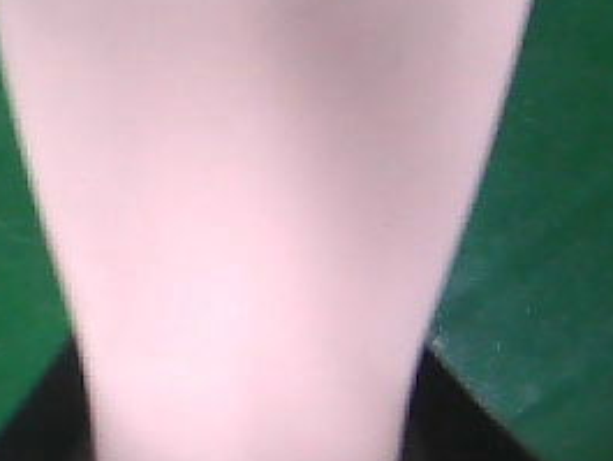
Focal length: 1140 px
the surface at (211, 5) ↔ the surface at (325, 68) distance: 1 centimetre
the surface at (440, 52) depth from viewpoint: 9 centimetres
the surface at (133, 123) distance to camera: 8 centimetres
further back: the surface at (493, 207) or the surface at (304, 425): The surface at (493, 207)
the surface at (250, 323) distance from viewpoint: 9 centimetres
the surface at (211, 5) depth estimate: 8 centimetres
